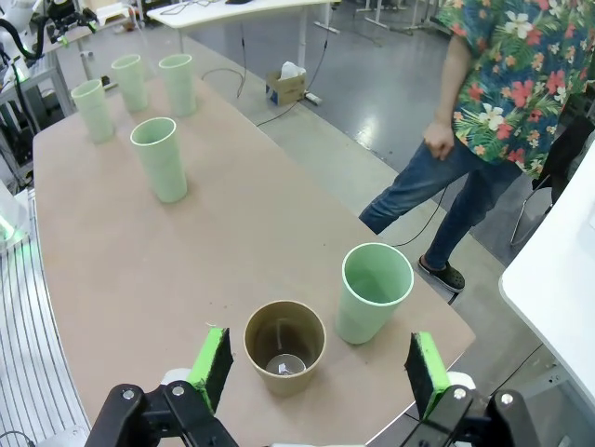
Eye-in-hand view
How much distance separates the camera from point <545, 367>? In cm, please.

131.5cm.

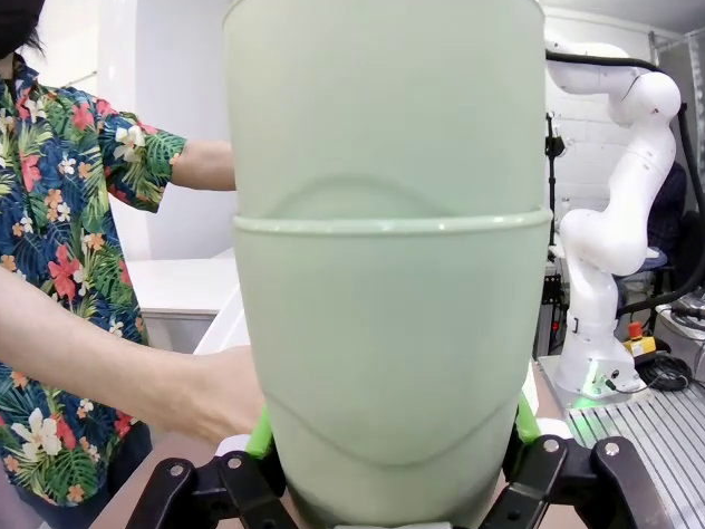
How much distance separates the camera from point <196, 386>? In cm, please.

25.6cm.

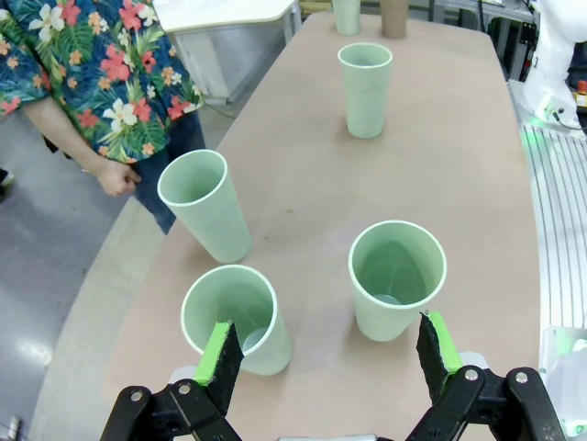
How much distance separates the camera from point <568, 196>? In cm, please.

61.9cm.

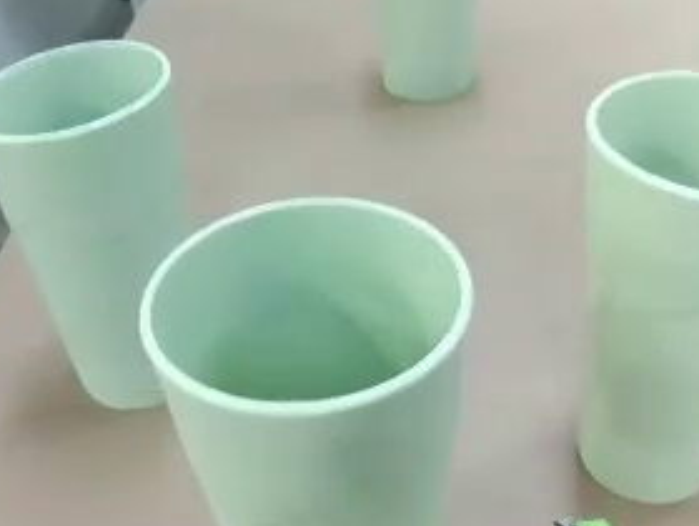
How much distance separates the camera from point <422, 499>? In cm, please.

25.4cm.

